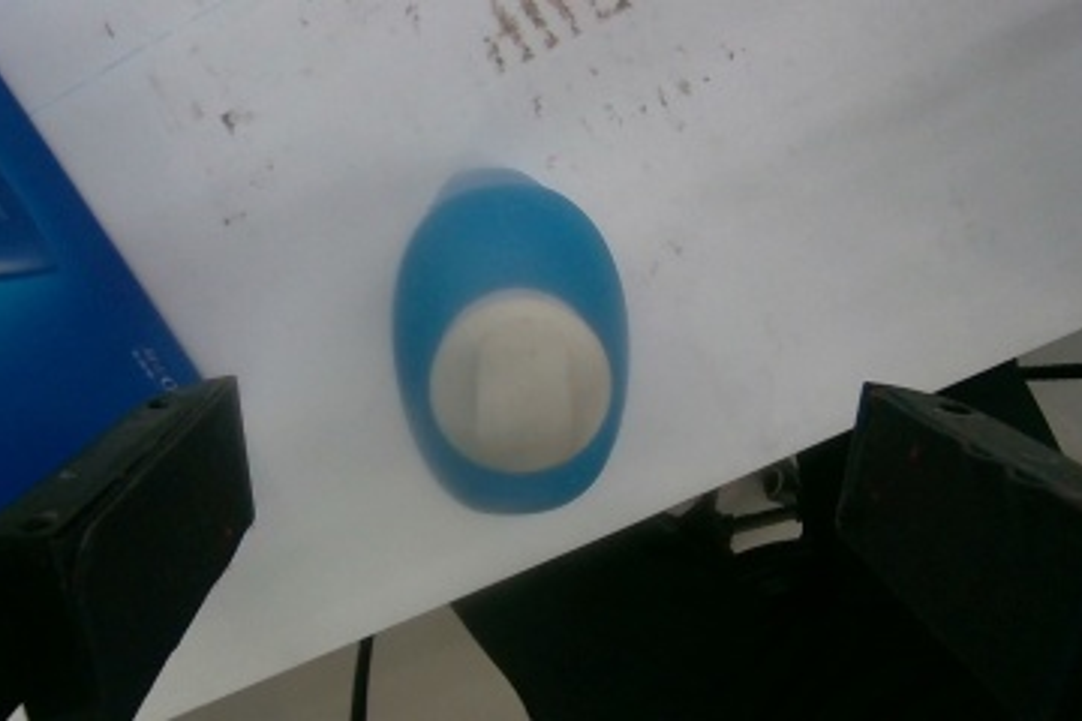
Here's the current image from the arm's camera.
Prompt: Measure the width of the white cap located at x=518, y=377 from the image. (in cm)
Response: 3.1 centimetres.

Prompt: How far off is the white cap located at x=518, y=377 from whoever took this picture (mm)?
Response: 108 millimetres.

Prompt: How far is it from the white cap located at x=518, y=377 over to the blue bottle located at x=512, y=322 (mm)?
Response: 10 millimetres.

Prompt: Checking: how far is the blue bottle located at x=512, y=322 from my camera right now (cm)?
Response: 11.1 centimetres.

